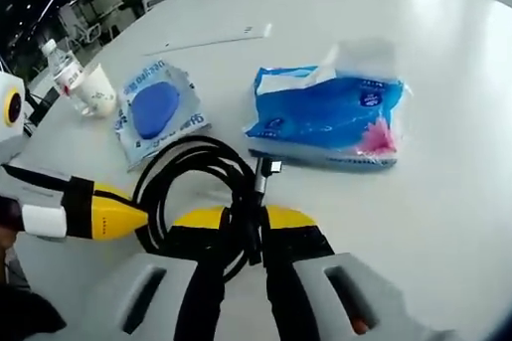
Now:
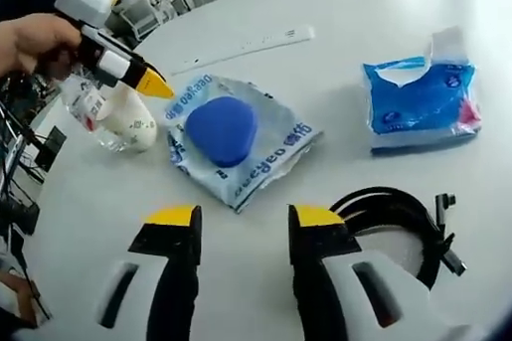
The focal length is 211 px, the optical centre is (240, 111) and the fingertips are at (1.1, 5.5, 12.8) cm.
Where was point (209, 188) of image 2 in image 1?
[127, 153]
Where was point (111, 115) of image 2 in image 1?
[80, 86]
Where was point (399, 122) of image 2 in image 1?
[274, 130]
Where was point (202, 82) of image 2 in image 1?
[156, 66]
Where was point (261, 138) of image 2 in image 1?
[173, 121]
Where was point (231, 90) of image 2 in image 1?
[172, 77]
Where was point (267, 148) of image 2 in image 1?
[171, 130]
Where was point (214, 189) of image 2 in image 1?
[129, 154]
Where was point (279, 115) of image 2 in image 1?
[190, 104]
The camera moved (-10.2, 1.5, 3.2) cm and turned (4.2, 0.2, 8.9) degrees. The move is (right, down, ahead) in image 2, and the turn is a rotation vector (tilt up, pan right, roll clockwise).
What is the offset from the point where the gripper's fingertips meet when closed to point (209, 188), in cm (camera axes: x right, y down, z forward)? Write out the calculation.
Match in image 1: (127, 153)
Lens distortion: too large to triangulate
Depth by eye ≈ 19.7 cm
Right of the camera ≈ -3.1 cm
Down from the camera ≈ 7.6 cm
Offset = (right, down, depth) − fingertips = (-3.1, 7.6, 19.7) − (1.1, 5.5, 12.8) = (-4.2, 2.1, 6.9) cm
Would closing now pinch that exact spot? no
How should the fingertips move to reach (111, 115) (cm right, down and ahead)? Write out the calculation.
Match in image 1: (80, 86)
Lens distortion: too large to triangulate
Depth by eye ≈ 24.9 cm
Right of the camera ≈ -17.7 cm
Down from the camera ≈ 0.6 cm
Offset = (right, down, depth) − fingertips = (-17.7, 0.6, 24.9) − (1.1, 5.5, 12.8) = (-18.8, -4.9, 12.1) cm
Would closing now pinch that exact spot? no
